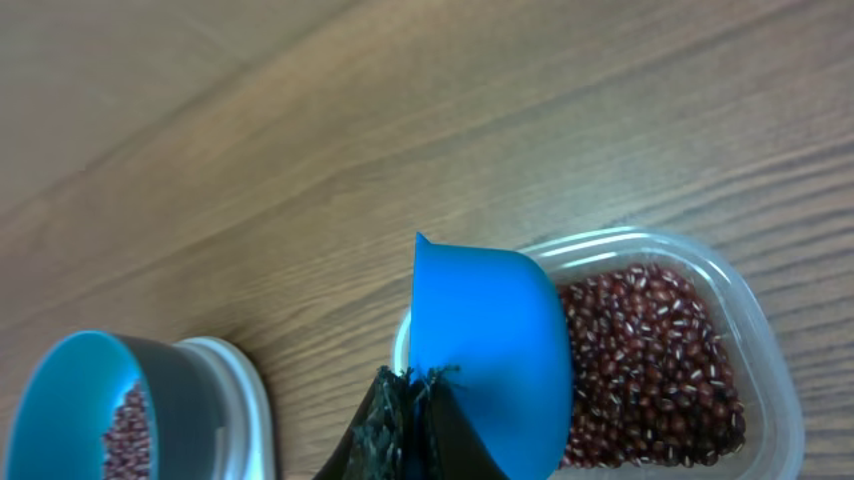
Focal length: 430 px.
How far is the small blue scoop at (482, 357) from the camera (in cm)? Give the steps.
True size ≈ 4.5 cm
Edge pixels: (410, 357), (569, 357)
Apparent size = 569 − 410 = 159 px
Distance from the camera = focal length × true size ÷ apparent size = 430 × 4.5 ÷ 159 = 12.2 cm
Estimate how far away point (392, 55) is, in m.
0.355
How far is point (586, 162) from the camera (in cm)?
27.0
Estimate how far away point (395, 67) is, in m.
0.351
